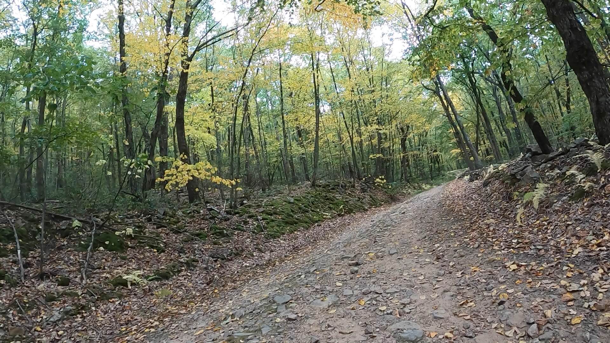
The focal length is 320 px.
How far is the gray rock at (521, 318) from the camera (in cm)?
323.2
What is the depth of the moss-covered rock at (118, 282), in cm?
600.0
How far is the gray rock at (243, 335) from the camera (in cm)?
396.7
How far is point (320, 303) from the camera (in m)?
4.418
